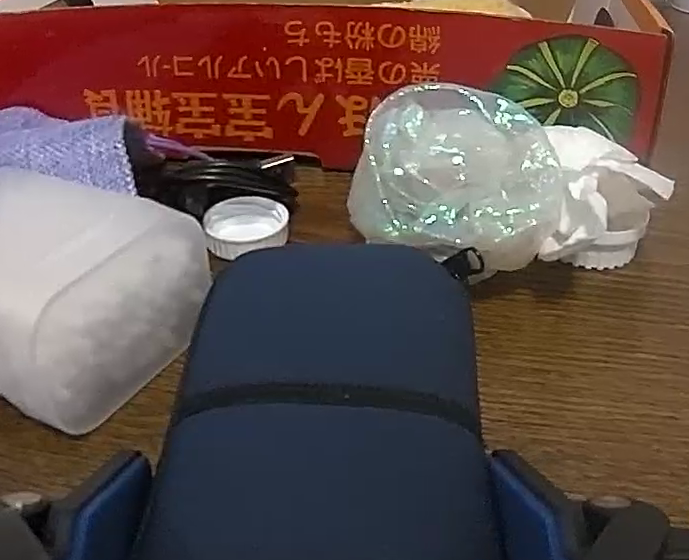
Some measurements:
depth from camera for pixel (629,16)

31.3 centimeters.

depth from camera for pixel (158,138)

29.3 centimeters.

depth from camera for pixel (58,238)

18.8 centimeters.

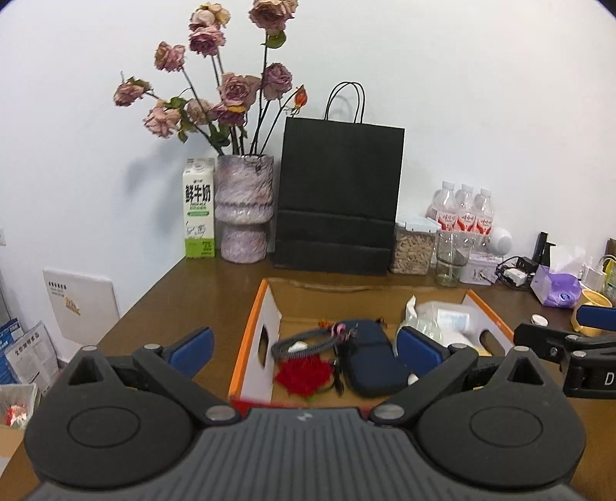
depth from camera for pixel (361,433)

5.2 centimeters.

depth from camera for pixel (290,55)

58.1 centimeters.

depth from camera for pixel (262,316)

34.8 centimeters.

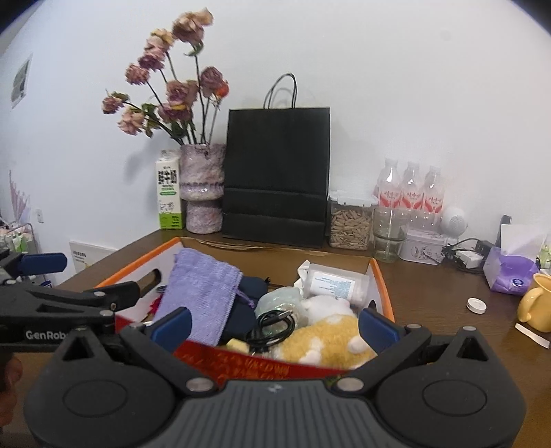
depth from camera for pixel (325,268)

33.9 centimeters.

depth from camera for pixel (388,359)

6.6 centimeters.

depth from camera for pixel (340,174)

64.8 centimeters.

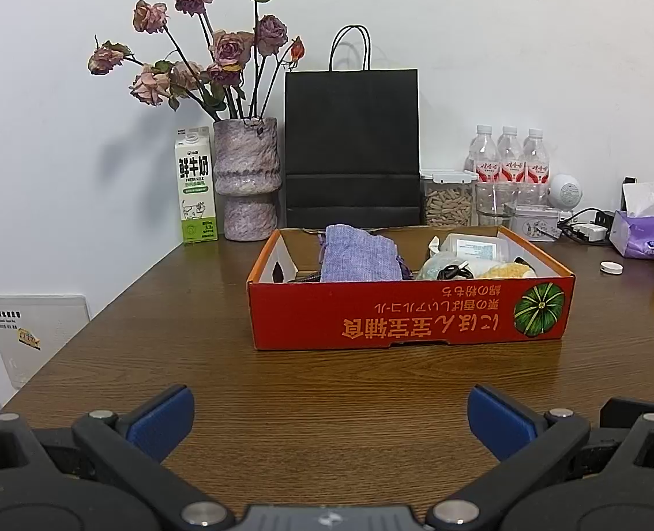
depth from camera for pixel (630,272)

59.6 centimeters.

depth from camera for pixel (389,6)

79.8 centimeters.

depth from camera for pixel (492,25)

79.6 centimeters.

